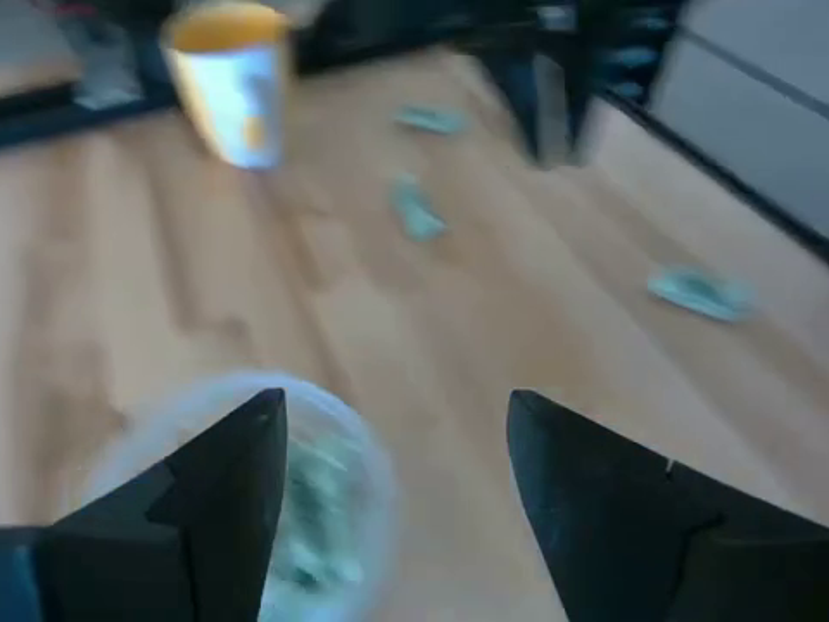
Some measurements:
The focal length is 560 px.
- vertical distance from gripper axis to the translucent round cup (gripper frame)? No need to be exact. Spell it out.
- Down: six centimetres.
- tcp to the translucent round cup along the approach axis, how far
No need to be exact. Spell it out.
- Ten centimetres.
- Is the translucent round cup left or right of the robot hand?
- Left.
